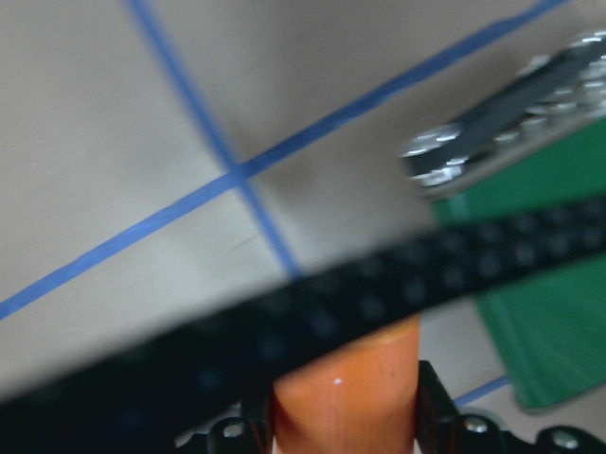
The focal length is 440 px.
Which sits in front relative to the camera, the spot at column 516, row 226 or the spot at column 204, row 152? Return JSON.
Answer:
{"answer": "spot at column 516, row 226"}
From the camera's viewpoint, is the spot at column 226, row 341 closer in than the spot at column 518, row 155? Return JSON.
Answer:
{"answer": true}
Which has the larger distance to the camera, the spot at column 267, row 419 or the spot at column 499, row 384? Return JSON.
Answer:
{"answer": "spot at column 499, row 384"}
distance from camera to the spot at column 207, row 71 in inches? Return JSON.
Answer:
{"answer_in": 9.9}
